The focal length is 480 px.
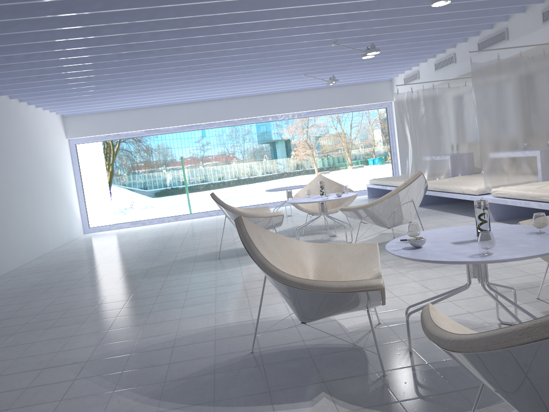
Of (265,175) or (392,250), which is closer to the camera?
(392,250)

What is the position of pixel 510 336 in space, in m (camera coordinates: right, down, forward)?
(0.54, 0.30, 1.09)

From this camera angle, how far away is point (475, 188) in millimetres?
5733

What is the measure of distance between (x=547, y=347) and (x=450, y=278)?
2.59 meters

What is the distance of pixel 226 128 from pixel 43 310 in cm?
830

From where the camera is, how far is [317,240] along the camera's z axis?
19.0 feet

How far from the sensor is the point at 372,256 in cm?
277

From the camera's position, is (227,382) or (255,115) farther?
(255,115)

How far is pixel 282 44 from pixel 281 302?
399 centimetres

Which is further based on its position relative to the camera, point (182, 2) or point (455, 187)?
point (455, 187)

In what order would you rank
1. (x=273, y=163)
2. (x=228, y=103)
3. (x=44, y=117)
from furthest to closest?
(x=273, y=163), (x=228, y=103), (x=44, y=117)

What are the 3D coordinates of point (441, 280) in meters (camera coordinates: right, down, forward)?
(1.23, 0.55, 3.51)

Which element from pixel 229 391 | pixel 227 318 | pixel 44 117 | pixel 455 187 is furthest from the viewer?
pixel 44 117

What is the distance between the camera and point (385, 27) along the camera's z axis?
19.9ft

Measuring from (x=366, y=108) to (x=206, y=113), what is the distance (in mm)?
3547

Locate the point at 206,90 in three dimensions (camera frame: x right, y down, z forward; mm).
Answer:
(-1276, -2163, 8943)

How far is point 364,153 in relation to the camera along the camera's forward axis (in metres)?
12.3

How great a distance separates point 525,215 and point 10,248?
669 centimetres

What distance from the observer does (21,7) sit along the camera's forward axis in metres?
3.93

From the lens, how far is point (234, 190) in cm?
1200

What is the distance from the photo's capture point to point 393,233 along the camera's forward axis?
17.6ft

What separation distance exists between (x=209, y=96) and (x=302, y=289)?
8.11m

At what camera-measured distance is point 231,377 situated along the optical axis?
2.34 meters
